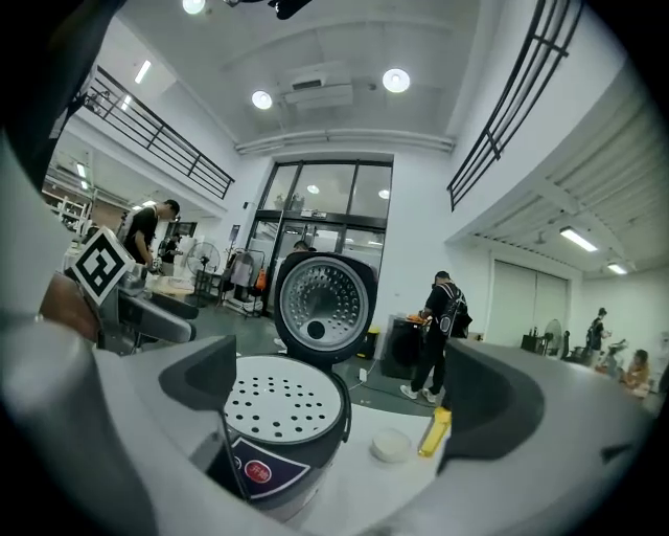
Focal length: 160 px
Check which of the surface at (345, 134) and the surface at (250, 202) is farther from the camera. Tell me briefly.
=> Farther: the surface at (250, 202)
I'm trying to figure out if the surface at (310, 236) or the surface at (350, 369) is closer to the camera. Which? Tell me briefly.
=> Looks like the surface at (350, 369).
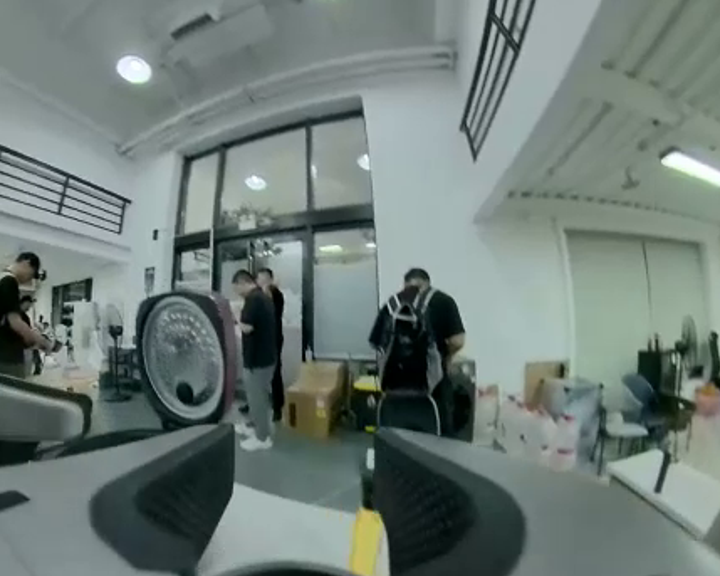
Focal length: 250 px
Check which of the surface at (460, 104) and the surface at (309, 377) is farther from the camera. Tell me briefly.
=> Farther: the surface at (460, 104)
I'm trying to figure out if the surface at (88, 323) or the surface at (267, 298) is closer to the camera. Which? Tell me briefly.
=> Looks like the surface at (267, 298).
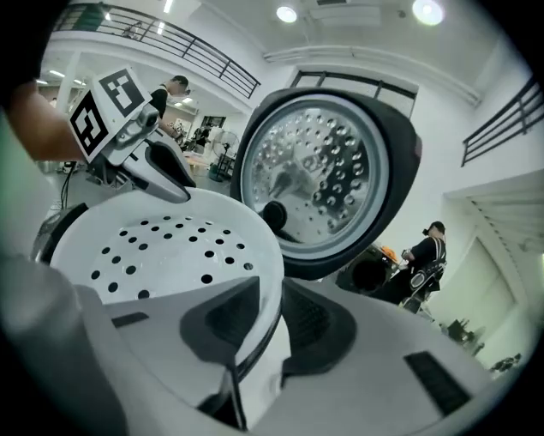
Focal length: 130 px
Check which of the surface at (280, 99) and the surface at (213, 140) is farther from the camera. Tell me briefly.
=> Farther: the surface at (213, 140)
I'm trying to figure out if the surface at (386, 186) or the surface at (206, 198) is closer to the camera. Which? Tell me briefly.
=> Looks like the surface at (386, 186).
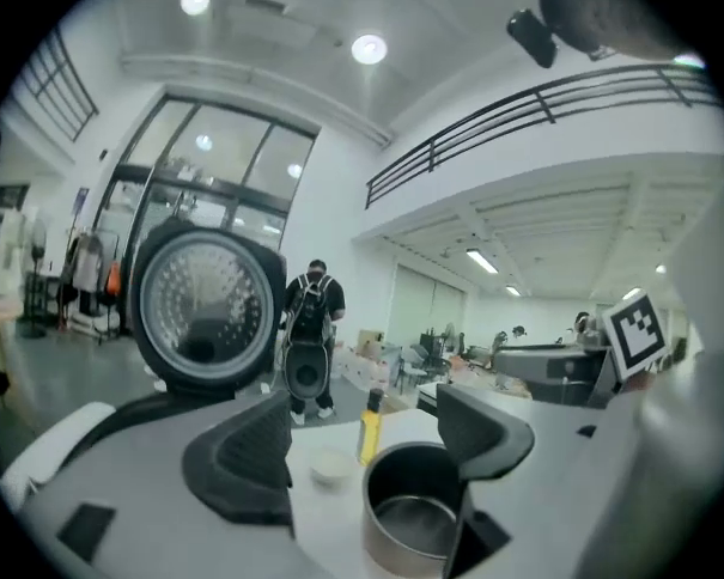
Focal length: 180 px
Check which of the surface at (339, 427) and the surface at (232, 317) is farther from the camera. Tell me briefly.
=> Farther: the surface at (339, 427)
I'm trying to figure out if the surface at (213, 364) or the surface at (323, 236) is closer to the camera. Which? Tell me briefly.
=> Looks like the surface at (213, 364).
